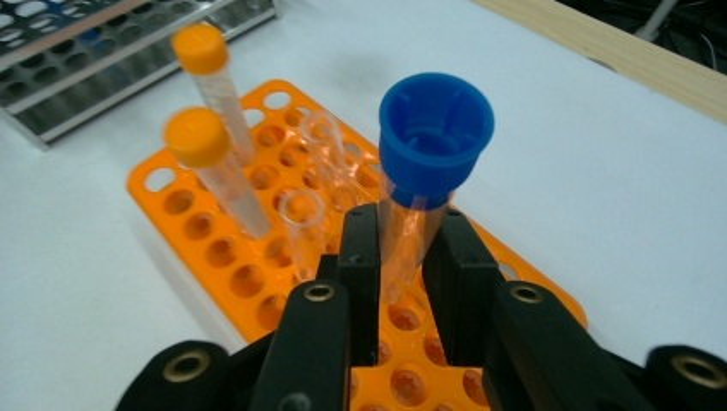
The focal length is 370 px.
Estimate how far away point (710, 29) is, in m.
1.34
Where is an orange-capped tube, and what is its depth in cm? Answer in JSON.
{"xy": [198, 40], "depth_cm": 15.3}
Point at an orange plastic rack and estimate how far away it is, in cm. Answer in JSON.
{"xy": [240, 268], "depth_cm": 19.0}
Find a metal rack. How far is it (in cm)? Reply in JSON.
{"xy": [84, 48], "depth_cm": 29.1}
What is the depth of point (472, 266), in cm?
7.2
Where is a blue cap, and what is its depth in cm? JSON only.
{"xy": [434, 113], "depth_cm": 6.1}
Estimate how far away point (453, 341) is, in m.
0.08
